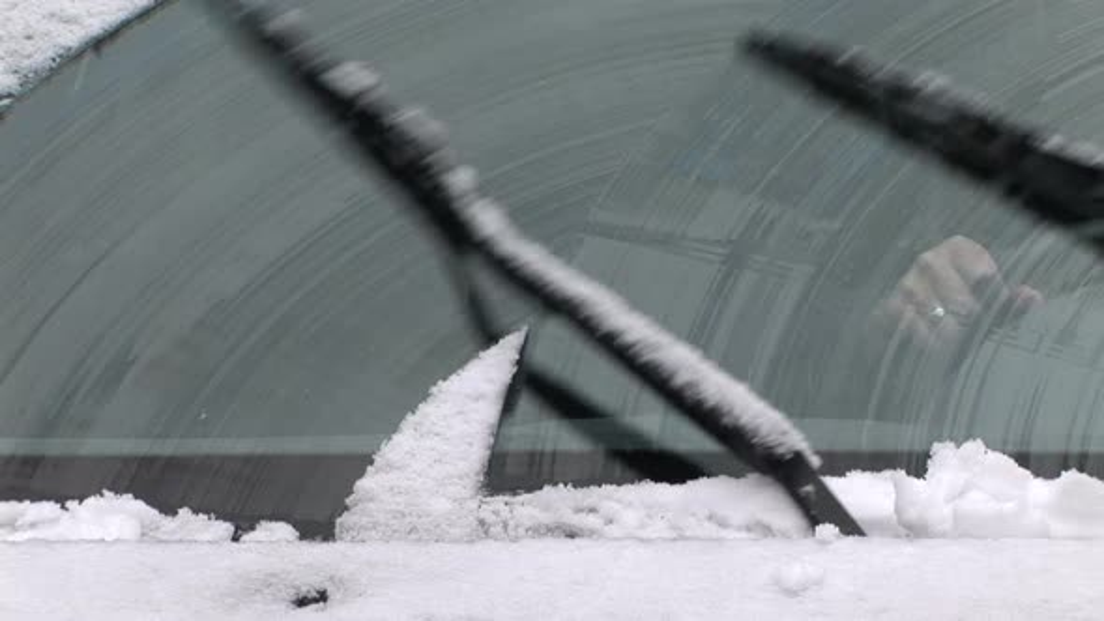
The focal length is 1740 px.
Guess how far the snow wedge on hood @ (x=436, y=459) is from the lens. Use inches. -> 48.1 inches
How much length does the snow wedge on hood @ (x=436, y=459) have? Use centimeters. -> 18.0 centimeters
